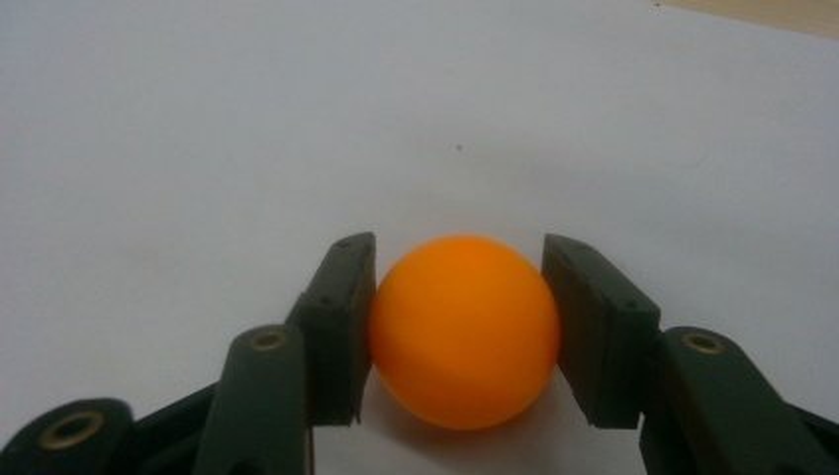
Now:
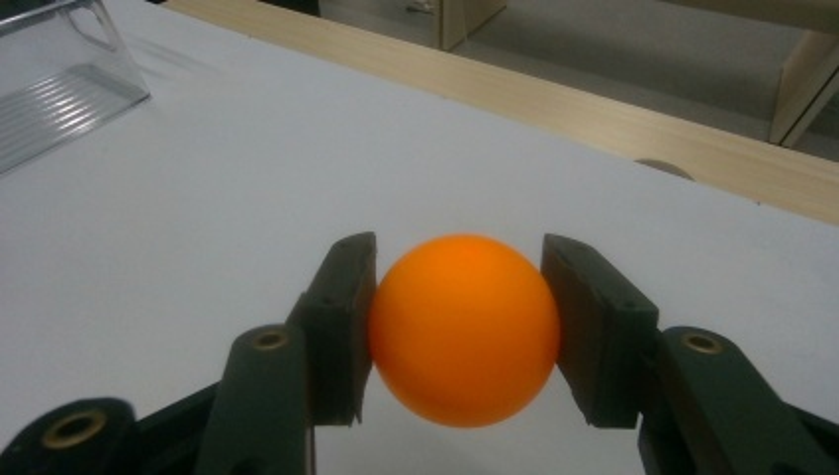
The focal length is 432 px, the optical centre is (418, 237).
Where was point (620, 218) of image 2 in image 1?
[486, 37]
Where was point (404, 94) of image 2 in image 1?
out of view
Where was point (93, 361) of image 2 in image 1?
out of view
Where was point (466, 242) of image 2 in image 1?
moved
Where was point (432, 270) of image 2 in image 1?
moved
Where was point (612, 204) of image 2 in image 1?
[478, 23]
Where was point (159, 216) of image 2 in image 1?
out of view
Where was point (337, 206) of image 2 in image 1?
[119, 57]
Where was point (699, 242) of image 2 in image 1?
[581, 55]
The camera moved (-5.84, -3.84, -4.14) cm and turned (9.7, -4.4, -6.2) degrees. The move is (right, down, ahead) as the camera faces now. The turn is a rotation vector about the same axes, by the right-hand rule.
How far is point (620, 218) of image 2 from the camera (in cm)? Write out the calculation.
In image 1: (486, 37)
Lens distortion: small
With the camera's turn undone = (486, 37) rotated by (-9.7, 4.4, 6.2) degrees = (532, 127)
Disparity in y = 127 - 218 = -91 px
Pixels from centre = 127 - 237 = -110 px
Depth = (focal length × move down - pixels from centre × move ahead) / disparity = (432 × (-3.84) - (-110) × (-4.14)) / (-91) = (-1658.88 - 455.4) / (-91) = -2114.28 / (-91) = 23.2 cm
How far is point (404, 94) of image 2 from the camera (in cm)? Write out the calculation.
In image 1: out of view, so can't triangulate
Depth ≈ 31.3 cm
